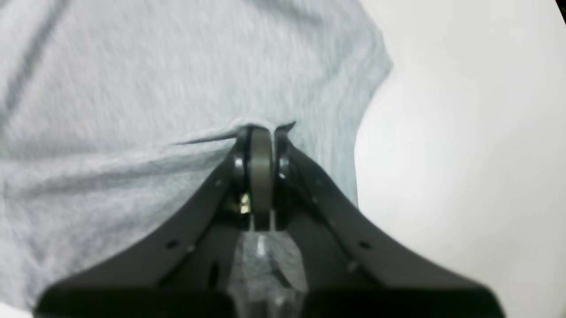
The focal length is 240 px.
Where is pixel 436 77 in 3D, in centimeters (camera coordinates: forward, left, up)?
(20.0, -12.7, 6.8)

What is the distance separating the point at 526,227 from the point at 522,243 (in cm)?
1.3

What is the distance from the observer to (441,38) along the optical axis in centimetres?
20.5

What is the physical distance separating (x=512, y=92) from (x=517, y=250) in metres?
0.127

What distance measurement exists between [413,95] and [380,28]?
0.062 m

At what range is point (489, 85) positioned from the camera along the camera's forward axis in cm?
20.0

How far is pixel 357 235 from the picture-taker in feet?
0.201

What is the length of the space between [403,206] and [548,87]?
169 mm

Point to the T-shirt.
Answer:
(132,66)

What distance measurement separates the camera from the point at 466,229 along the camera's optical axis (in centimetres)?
18.1

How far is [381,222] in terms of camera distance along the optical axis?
179 millimetres

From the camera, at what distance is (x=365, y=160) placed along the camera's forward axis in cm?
18.5

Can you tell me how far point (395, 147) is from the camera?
7.41 inches

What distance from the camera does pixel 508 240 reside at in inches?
7.10

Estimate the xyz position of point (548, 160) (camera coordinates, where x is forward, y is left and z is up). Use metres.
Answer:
(0.192, -0.214, -0.001)
